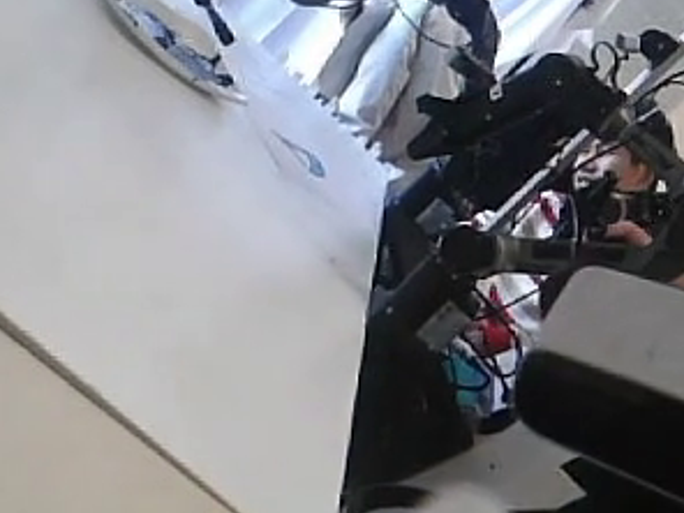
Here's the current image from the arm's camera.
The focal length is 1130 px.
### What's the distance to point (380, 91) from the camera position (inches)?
116.6 in

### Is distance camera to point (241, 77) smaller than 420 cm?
Yep

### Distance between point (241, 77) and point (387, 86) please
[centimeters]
105.2 cm

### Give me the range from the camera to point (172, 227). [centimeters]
115.2 cm

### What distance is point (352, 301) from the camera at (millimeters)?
1433 mm

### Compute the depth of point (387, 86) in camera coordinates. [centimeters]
295.9 cm

